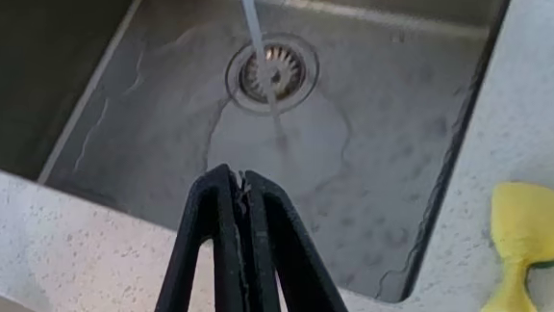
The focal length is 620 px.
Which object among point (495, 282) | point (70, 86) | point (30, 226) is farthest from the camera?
point (70, 86)

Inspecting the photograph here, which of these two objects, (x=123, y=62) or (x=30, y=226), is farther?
(x=123, y=62)

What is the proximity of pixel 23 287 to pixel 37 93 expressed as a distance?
332 millimetres

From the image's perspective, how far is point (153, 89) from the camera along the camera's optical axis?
0.84 meters

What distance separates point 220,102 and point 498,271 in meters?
0.46

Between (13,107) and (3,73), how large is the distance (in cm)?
4.3

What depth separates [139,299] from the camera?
0.47 meters

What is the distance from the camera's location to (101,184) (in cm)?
77.6

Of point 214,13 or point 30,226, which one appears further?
point 214,13

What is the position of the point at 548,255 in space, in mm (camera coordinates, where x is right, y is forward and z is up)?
(174, 426, -66)

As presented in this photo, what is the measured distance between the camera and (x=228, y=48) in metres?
0.85

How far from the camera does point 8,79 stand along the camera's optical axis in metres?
0.70

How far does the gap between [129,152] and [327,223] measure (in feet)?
0.90

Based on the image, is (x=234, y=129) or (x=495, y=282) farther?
(x=234, y=129)

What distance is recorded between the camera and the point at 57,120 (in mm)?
790

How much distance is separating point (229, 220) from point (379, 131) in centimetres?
65.4

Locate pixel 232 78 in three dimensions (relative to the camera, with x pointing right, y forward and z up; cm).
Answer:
(-6.2, 83.0, 10.1)

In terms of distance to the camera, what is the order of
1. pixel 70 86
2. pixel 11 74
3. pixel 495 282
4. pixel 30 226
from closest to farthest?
pixel 495 282 < pixel 30 226 < pixel 11 74 < pixel 70 86

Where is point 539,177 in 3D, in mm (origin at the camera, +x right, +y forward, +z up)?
(180, 464, -17)

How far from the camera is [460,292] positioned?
0.44 meters

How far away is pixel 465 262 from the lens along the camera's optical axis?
446 millimetres

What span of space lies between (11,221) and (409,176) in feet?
1.42

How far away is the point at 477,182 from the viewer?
1.542ft
